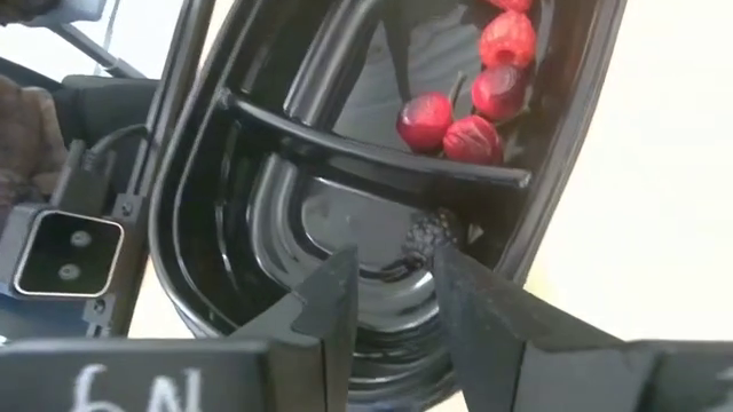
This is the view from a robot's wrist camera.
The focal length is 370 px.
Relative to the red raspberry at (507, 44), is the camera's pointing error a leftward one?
yes

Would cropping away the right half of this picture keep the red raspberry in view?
no

